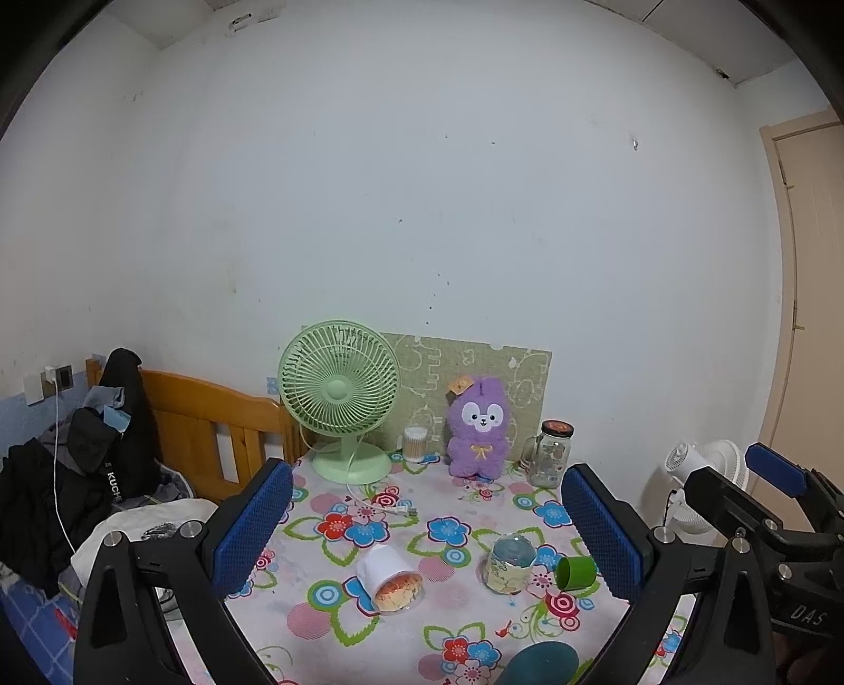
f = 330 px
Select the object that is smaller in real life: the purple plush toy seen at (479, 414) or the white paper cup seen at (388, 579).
The white paper cup.
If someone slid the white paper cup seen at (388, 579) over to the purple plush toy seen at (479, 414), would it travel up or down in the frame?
Up.
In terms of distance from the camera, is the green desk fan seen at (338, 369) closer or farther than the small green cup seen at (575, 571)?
Farther.
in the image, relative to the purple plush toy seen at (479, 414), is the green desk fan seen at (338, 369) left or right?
Left.
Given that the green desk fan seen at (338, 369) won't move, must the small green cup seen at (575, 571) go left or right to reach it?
Left.
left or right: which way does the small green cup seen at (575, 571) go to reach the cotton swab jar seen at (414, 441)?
Left.
